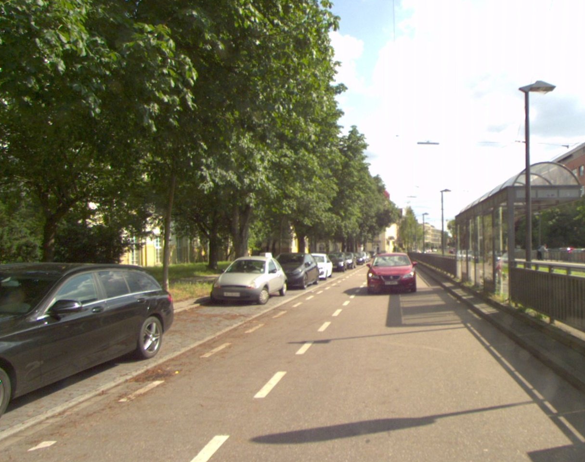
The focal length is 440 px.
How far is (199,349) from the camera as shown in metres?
8.32

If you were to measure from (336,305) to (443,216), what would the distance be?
1217cm

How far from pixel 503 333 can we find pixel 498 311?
6.55 ft

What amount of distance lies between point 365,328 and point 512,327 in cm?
298

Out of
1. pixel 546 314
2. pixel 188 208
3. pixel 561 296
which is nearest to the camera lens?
pixel 561 296

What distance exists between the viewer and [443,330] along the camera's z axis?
326 inches

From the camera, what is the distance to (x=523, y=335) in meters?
6.76

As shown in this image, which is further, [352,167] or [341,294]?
[352,167]

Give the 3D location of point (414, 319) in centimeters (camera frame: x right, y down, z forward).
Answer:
(289, 209, 982)

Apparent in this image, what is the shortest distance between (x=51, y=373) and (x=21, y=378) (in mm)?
465

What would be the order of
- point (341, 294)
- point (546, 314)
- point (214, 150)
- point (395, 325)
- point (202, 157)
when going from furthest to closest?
point (341, 294)
point (202, 157)
point (214, 150)
point (395, 325)
point (546, 314)

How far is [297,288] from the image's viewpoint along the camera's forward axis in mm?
18072

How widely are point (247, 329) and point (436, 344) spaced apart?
180 inches

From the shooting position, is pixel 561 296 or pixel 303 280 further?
pixel 303 280

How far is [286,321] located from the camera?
10977 mm

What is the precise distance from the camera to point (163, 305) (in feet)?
25.4

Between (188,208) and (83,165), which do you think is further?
(188,208)

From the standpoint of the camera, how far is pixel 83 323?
5871 millimetres

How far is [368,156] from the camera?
38.8 metres

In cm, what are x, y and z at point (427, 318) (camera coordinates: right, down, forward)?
(325, 208, 987)

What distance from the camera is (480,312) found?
950 cm

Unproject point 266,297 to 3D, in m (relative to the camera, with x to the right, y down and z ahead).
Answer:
(-0.65, 2.02, 13.48)

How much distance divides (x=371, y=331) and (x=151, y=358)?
4114mm
